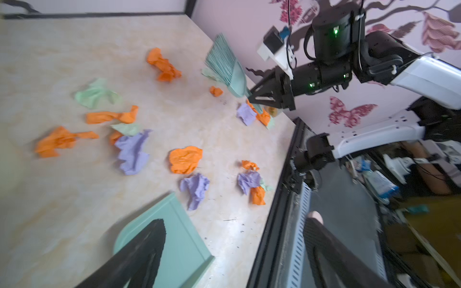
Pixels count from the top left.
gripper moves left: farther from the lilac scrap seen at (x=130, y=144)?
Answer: No
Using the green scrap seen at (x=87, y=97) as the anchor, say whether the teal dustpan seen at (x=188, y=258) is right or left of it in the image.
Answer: Right
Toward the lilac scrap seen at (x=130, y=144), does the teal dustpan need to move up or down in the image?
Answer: Up
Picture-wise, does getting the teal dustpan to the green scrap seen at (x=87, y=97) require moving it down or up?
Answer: Up
